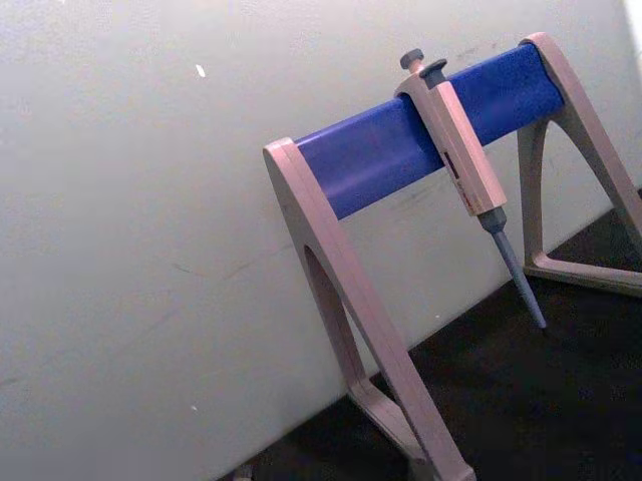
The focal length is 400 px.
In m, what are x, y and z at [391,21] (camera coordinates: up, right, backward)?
(0.206, 0.067, -0.379)

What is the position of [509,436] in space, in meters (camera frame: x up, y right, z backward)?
(-0.124, 0.115, -0.241)

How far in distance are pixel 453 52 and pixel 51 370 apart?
49.6 centimetres

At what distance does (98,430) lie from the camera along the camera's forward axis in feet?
1.244

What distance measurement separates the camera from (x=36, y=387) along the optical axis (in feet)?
1.152

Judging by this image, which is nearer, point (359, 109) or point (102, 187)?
point (102, 187)

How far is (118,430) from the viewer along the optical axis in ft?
1.264

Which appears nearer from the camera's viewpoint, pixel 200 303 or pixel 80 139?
pixel 80 139

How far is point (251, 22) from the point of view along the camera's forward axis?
33.4 centimetres

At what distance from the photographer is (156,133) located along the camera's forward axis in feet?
1.091

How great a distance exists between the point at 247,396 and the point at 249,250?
0.535 feet

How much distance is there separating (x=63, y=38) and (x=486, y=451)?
1.338 ft

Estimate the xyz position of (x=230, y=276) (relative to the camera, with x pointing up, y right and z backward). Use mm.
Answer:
(-41, -90, -385)

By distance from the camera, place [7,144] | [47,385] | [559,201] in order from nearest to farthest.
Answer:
[7,144] → [47,385] → [559,201]

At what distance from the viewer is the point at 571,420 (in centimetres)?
23.5

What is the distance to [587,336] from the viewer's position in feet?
0.944

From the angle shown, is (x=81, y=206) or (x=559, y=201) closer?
(x=81, y=206)

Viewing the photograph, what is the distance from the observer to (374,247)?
426 mm

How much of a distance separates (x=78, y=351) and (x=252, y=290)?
164mm

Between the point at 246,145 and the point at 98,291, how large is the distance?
0.606ft

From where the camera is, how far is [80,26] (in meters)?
0.295

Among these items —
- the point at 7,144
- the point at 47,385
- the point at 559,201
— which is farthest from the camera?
the point at 559,201

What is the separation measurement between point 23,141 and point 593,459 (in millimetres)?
433
